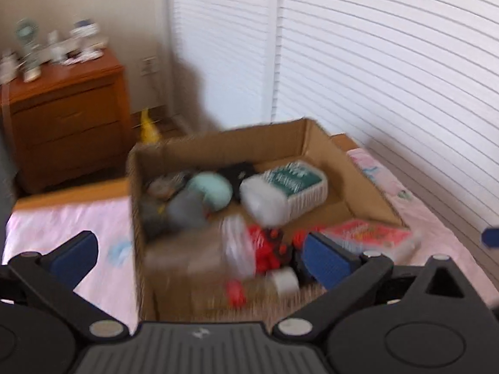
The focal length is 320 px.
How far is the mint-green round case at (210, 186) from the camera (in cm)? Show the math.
Actual span ≈ 5.5 cm
Edges: (197, 173), (227, 204)
Apparent span = sqrt((227 - 197)^2 + (204 - 173)^2) = 43 px
Depth = focal length * actual span / apparent span = 320 * 5.5 / 43 = 40.9 cm
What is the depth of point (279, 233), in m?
0.304
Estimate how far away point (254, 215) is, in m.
0.360
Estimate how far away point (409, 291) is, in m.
0.065
